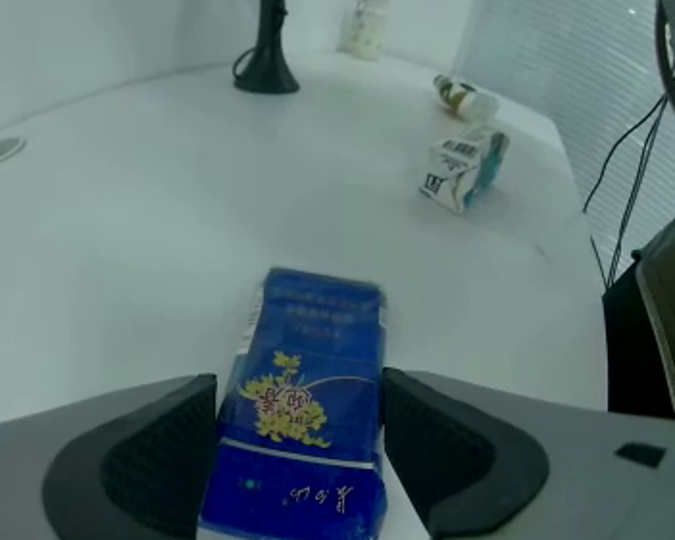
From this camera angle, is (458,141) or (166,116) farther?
(166,116)

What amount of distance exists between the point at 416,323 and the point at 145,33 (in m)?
0.516

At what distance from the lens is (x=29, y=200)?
0.176 meters

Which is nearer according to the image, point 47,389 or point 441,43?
point 47,389

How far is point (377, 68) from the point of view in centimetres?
63.4

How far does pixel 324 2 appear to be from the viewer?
1.719 feet

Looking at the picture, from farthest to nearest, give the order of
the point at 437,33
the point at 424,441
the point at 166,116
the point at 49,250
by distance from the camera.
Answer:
the point at 437,33 > the point at 166,116 > the point at 49,250 > the point at 424,441

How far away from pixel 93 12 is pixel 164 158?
10.48 inches

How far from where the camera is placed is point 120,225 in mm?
191

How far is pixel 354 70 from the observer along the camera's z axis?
1.888 ft

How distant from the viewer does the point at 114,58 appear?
0.277 metres

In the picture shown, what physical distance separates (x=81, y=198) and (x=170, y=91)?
0.263 metres

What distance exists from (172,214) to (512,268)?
307 millimetres

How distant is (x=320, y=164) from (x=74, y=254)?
0.243 m

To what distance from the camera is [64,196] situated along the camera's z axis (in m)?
0.190

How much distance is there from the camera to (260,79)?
371 mm

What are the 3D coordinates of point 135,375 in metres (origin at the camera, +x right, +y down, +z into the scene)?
(-0.105, 0.060, 0.132)

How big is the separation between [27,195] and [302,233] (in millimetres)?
268

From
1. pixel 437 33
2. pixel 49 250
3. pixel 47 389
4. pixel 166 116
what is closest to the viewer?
pixel 47 389

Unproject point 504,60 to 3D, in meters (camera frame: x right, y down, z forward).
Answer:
(0.532, -0.612, 0.705)

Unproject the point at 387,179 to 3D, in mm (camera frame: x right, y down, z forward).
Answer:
(55, -96, 303)

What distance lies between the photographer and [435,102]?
524 millimetres

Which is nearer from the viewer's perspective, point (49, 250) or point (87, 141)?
point (49, 250)
